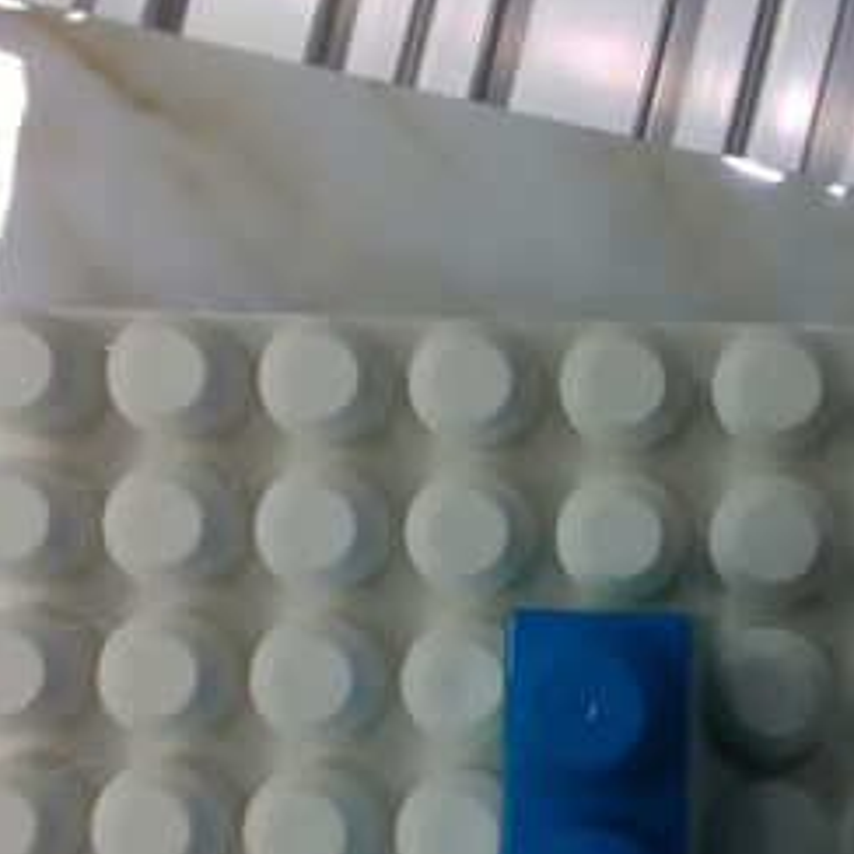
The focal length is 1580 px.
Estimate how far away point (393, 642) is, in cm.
33.2
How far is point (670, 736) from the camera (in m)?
0.259
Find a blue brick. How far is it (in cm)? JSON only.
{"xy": [596, 719], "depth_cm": 25.5}
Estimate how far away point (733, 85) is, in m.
0.370
